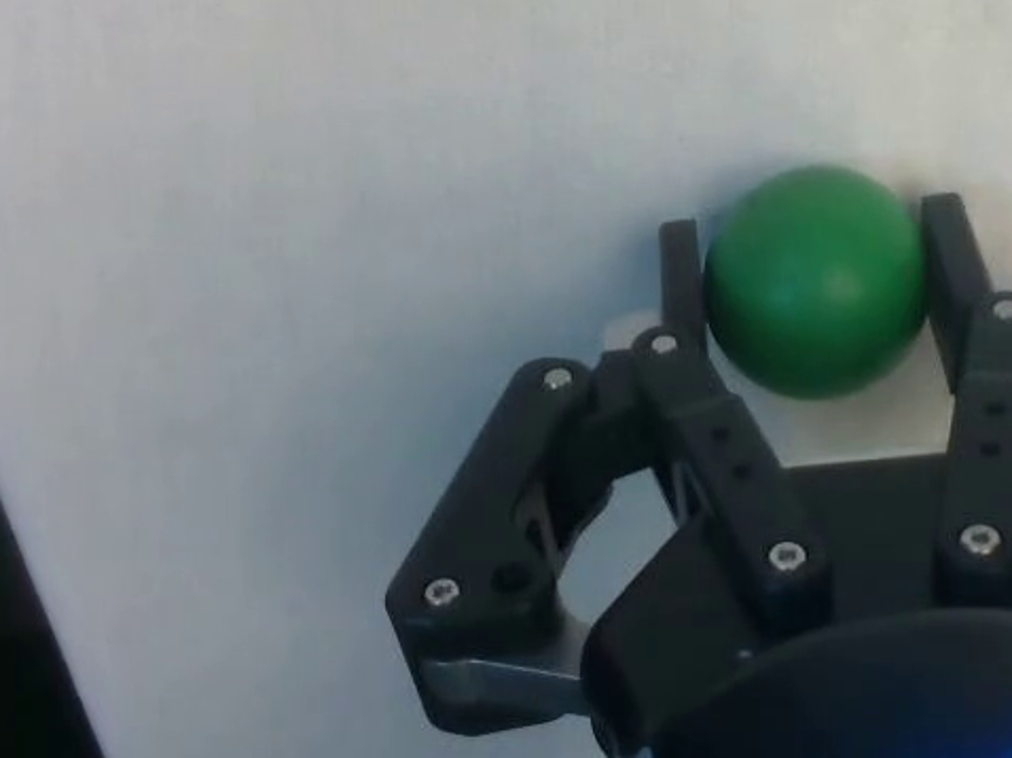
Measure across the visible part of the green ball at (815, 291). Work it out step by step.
Physical size ≈ 4.4 cm
Endpoints: (815, 166), (815, 396)
Size in pixels = 396 − 166 = 230 px
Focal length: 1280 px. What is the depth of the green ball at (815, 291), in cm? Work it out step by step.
Distance = focal length × physical size ÷ size in pixels = 1280 × 4.4 ÷ 230 = 24.5 cm
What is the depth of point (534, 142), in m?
0.261
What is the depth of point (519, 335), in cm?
28.5
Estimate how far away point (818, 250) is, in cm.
23.0
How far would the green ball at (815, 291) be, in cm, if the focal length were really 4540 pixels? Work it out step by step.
Distance = focal length × physical size ÷ size in pixels = 4540 × 4.4 ÷ 230 = 86.9 cm
